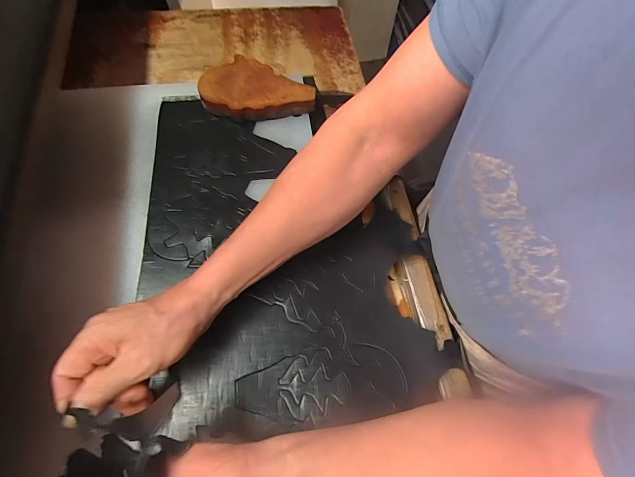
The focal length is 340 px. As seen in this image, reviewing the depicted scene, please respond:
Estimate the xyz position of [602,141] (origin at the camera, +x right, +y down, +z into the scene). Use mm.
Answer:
(140, -48, 168)

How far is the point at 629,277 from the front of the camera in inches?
6.98

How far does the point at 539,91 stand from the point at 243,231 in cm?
24.5

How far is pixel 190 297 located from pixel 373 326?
18.4 centimetres

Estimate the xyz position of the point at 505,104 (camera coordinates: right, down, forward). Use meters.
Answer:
(0.123, -0.088, 0.225)

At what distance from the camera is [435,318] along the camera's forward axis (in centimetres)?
37.9

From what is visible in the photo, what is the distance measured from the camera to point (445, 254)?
0.361 metres

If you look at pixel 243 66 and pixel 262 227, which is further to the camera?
pixel 243 66

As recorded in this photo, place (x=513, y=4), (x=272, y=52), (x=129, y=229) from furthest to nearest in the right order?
(x=272, y=52), (x=129, y=229), (x=513, y=4)

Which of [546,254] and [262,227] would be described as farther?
[262,227]

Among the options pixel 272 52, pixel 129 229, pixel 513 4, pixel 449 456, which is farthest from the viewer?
pixel 272 52

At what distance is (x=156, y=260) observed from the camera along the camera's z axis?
38.9 cm

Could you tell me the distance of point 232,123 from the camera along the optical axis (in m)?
0.479

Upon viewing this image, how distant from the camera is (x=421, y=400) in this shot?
0.320 metres

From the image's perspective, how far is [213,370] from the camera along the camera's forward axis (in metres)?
0.338

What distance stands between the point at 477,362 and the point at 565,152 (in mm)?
289

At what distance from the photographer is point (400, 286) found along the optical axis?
16.58 inches

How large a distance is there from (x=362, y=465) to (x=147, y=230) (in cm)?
32.6

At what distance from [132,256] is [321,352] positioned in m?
0.237

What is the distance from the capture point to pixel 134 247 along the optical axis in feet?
1.294

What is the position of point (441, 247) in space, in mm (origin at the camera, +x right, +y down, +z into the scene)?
(133, 9, 368)

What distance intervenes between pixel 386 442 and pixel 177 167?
38.4 centimetres

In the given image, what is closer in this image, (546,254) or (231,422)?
(546,254)
